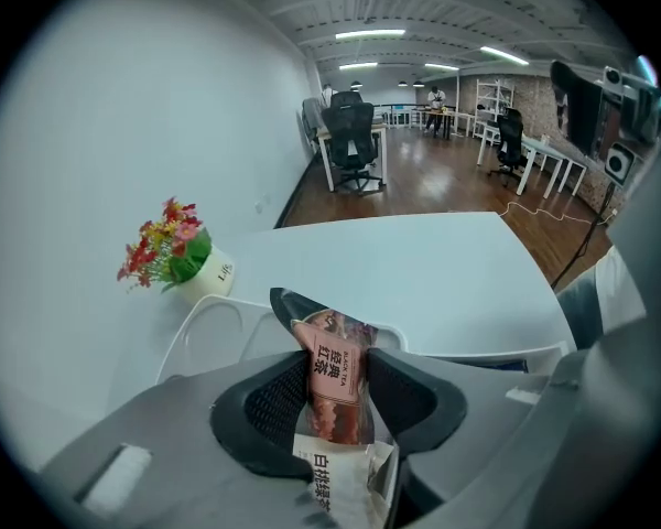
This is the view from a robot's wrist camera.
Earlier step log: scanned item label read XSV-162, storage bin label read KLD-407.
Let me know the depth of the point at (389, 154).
From the lens, the point at (389, 154) is about 2.764 metres away.
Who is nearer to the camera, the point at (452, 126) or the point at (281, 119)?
Between the point at (452, 126) and the point at (281, 119), the one closer to the camera is the point at (281, 119).
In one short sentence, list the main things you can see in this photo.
There are gripper jaws, tea packets, a white table, a pot of flowers, office chairs, desks, shelves, ceiling lights and a person in the background.
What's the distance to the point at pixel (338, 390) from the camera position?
The distance between the lens and the point at pixel (338, 390) is 0.088 metres.
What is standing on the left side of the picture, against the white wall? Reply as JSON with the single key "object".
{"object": "potted flowers"}
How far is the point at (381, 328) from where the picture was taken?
The range from the camera to the point at (381, 328) is 0.137 metres.
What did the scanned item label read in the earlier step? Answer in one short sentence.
The scanned item label read XSV-162.
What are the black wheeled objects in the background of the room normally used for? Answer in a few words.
Sitting on at a desk
